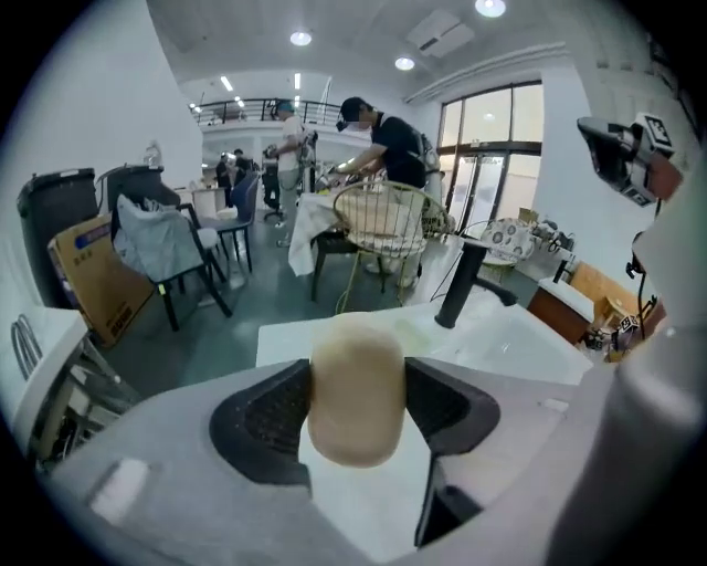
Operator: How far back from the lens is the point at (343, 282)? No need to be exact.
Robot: 1.4 meters.
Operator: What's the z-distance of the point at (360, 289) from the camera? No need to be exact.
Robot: 1.3 meters.
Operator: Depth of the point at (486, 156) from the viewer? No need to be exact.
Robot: 3.0 meters.
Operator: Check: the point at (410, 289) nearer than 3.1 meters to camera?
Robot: Yep.
